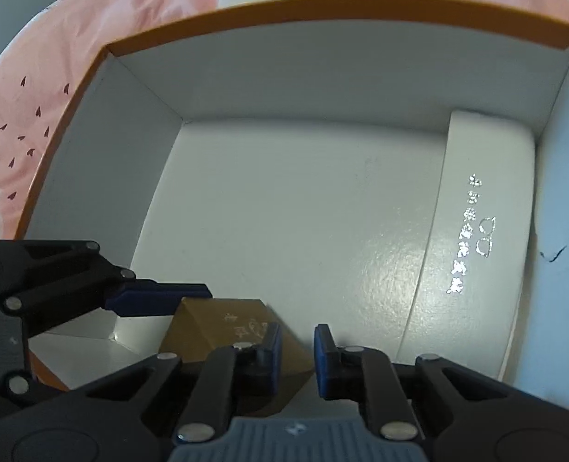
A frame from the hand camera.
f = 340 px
| depth order pixel (445, 133) vs pixel (449, 232) - farther | pixel (445, 133) |
| nearer of pixel (533, 328) and pixel (134, 3) | pixel (533, 328) |
| pixel (169, 193) distance from lens | 0.286 m |
| camera distance pixel (89, 30) minus pixel (120, 57) | 0.152 m |
| pixel (134, 3) → pixel (120, 57) length | 0.211 m |
| 3D dist pixel (449, 232) to pixel (169, 193) | 0.223 m |
